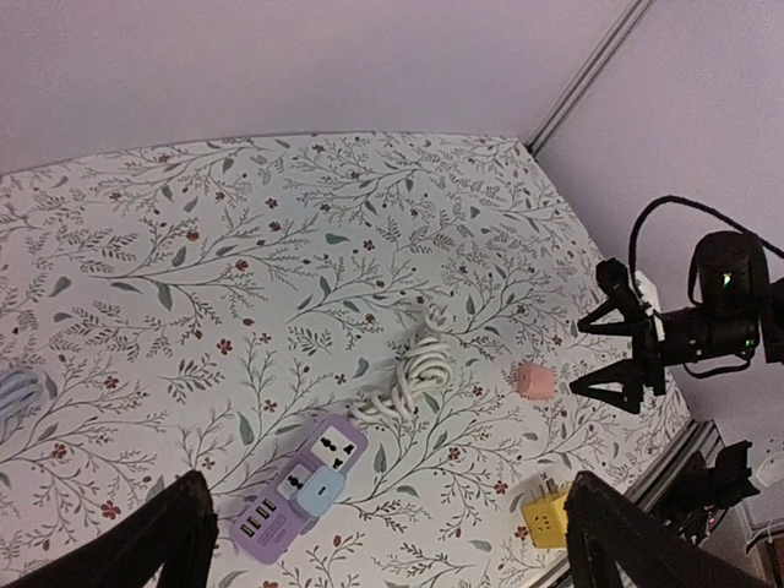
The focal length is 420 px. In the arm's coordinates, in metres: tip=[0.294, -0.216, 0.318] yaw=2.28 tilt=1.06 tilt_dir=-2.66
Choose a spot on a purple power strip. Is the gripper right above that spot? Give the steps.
Purple power strip: pixel (267, 527)
Where the gripper would land: (268, 518)
Gap right in the picture ≈ 0.000 m
Gap up in the picture ≈ -0.008 m
Picture right, in the arm's axes = (cos(yaw), sin(yaw)) = (cos(2.28), sin(2.28)) = (-0.651, 0.759)
Picture up, in the arm's axes = (-sin(yaw), cos(yaw)) = (-0.759, -0.651)
Move = gap right · picture right + gap up · picture up = 0.000 · (-0.651, 0.759) + (-0.008) · (-0.759, -0.651) = (0.006, 0.005) m
New position = tip + move = (0.294, -0.216) + (0.006, 0.005) = (0.300, -0.211) m
Length of the move = √(0.006² + 0.005²) = 0.008 m
Lined up (within 0.02 m)? 0.008 < 0.02, so yes
